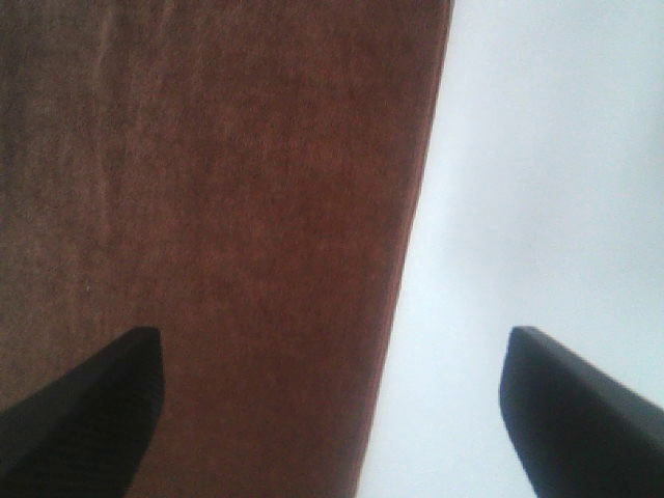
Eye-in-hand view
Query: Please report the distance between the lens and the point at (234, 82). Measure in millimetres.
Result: About 285 millimeters.
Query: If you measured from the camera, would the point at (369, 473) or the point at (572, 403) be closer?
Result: the point at (572, 403)
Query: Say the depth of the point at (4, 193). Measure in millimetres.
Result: 360 millimeters or so.
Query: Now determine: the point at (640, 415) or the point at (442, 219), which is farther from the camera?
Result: It's the point at (442, 219).
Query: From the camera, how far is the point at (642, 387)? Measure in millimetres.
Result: Maybe 225 millimeters.
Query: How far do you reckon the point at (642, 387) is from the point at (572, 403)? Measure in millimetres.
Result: That's roughly 166 millimeters.
